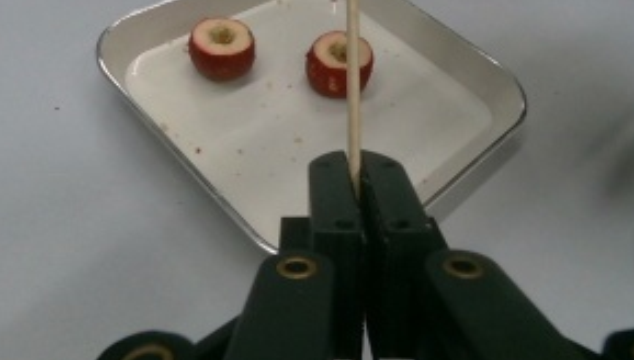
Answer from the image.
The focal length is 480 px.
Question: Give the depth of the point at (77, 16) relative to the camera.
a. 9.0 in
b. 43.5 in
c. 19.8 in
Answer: a. 9.0 in

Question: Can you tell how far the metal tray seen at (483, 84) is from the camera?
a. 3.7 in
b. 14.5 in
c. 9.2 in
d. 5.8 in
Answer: c. 9.2 in

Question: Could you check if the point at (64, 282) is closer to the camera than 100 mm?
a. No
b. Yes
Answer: a. No

